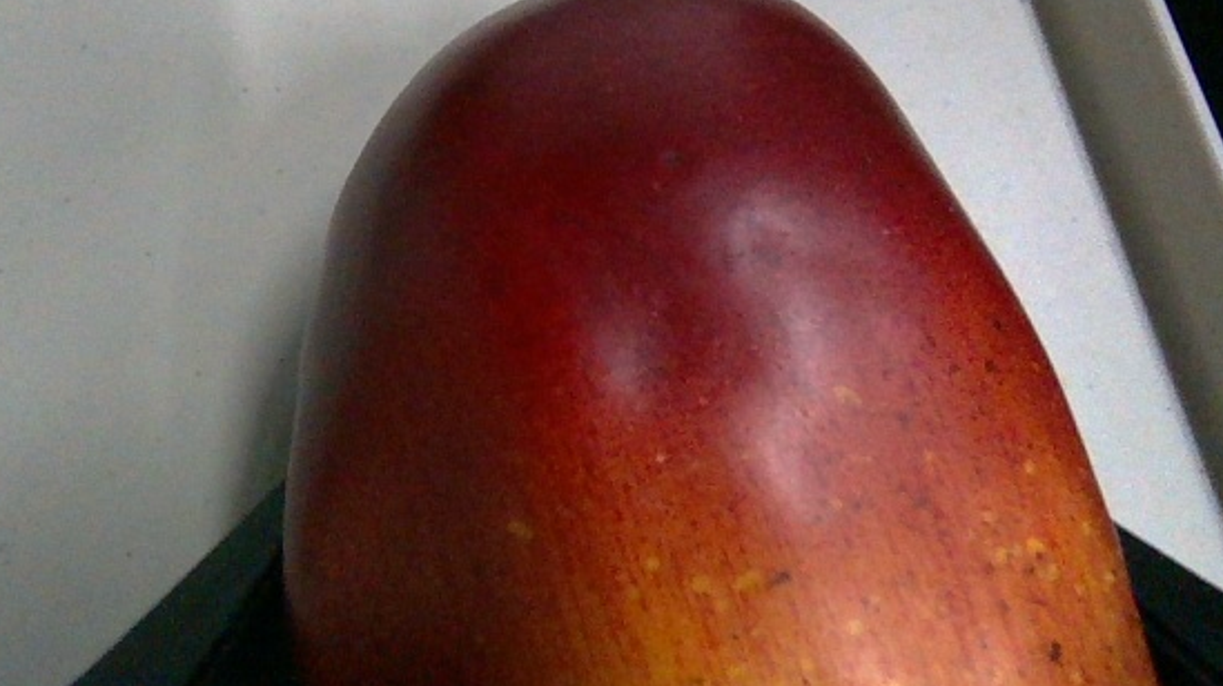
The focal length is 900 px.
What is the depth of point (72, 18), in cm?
11.6
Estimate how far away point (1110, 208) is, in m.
0.117
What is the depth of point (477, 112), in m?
0.071
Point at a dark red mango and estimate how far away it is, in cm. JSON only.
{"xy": [691, 471], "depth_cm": 5.9}
